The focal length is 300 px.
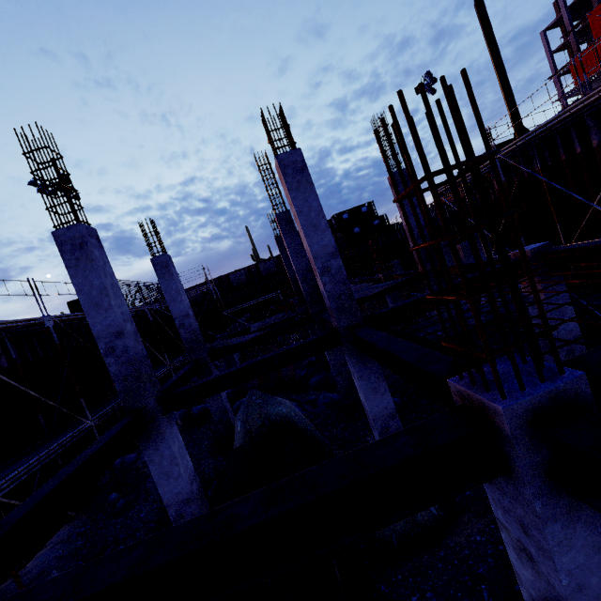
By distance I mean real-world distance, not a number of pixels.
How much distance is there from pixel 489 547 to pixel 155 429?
22.0 feet

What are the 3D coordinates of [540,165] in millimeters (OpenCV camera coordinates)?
(8521, -4786, 10672)

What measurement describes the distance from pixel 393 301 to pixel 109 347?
47.3ft

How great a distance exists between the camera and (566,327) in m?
7.37

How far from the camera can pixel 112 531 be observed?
8336mm

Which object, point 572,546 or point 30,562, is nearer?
point 572,546

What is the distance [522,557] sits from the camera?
7.73ft

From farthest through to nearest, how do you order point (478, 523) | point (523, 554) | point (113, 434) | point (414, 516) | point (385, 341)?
1. point (414, 516)
2. point (478, 523)
3. point (113, 434)
4. point (385, 341)
5. point (523, 554)

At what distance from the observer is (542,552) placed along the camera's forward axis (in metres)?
2.06

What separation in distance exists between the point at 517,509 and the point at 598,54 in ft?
255

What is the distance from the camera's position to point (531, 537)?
213cm

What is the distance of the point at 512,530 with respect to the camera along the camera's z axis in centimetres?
236

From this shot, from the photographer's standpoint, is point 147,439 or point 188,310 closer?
point 147,439

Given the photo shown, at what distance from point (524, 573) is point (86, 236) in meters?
8.34

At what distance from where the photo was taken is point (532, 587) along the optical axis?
237cm

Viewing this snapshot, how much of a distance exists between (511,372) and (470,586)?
477 centimetres

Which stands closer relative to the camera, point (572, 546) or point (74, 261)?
point (572, 546)

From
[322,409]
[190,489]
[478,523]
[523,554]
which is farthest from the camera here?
[322,409]

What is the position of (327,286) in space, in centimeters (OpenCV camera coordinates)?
(61, -31, 683)

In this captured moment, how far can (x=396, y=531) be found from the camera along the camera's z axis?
6250mm

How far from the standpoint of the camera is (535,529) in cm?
203

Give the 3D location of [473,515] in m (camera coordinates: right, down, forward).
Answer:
(3.59, 4.44, 6.22)

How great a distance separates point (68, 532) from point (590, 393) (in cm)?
1265
